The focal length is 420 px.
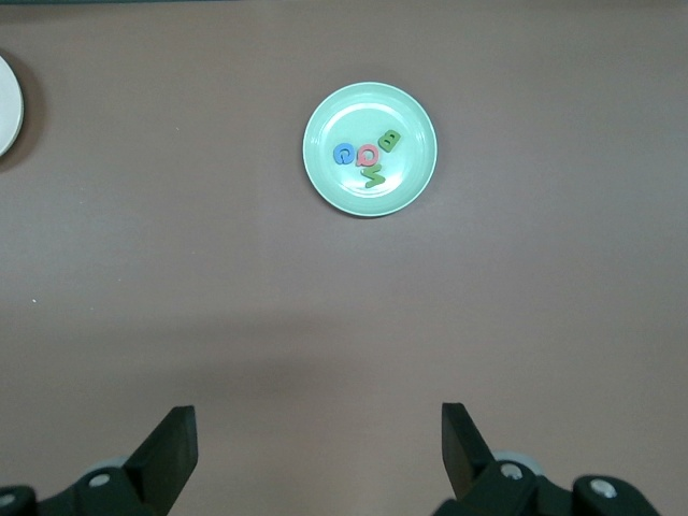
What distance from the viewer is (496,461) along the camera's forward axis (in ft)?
0.363

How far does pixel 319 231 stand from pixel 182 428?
0.510m

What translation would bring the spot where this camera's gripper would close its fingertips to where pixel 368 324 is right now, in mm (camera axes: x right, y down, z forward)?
(44, 39, 474)

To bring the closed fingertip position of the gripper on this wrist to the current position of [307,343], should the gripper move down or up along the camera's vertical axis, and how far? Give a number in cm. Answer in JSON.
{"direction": "down", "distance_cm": 6.8}

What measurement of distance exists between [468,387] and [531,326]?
137 millimetres

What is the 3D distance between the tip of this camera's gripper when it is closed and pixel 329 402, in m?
0.501

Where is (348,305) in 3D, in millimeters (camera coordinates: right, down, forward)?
(3, 70, 637)

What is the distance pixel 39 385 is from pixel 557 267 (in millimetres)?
819

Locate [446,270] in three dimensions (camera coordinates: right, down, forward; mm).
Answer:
(153, 16, 639)

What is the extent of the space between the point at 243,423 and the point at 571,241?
0.579 metres

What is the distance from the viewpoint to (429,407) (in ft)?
2.103

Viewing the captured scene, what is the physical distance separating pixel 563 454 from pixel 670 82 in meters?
0.602

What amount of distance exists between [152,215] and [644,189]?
0.762 meters

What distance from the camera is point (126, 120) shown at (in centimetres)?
62.9

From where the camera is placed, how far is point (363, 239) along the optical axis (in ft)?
2.088

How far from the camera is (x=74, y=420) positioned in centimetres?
63.4

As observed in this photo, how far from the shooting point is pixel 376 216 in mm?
635

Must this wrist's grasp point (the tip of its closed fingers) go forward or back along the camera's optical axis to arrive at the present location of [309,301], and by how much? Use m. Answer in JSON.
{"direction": "forward", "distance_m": 0.473}

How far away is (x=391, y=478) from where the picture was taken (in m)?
0.642

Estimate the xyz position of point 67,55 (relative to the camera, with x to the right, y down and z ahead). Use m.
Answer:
(-0.425, -0.311, 0.626)

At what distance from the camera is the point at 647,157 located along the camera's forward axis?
0.641 m

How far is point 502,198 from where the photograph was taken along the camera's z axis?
639 mm
